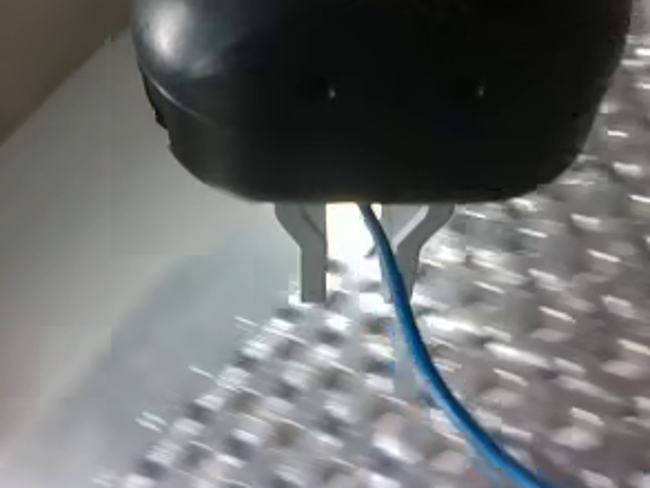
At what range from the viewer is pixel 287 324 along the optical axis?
20.6 centimetres

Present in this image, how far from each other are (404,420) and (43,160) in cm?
170.9

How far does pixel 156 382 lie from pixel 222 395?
0.029 metres

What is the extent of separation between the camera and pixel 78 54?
225.0 centimetres

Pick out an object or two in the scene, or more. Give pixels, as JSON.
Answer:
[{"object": "cable", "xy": [398, 305]}]

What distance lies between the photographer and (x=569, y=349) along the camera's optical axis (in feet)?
0.536

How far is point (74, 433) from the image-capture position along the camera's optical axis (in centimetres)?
21.6

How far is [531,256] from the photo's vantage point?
185 mm

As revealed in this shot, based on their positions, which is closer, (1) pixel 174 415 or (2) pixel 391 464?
(2) pixel 391 464

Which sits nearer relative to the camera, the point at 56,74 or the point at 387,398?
the point at 387,398

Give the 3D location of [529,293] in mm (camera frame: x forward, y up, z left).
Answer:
(178, -13, -53)

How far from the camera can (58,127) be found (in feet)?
5.896

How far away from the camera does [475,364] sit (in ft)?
0.561

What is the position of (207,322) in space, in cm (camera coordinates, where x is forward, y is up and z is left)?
(22.3, -2.6, 3.9)

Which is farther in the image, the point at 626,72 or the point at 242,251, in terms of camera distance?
the point at 242,251

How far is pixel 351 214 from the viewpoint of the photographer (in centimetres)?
22.5

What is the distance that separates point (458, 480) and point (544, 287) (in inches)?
2.18
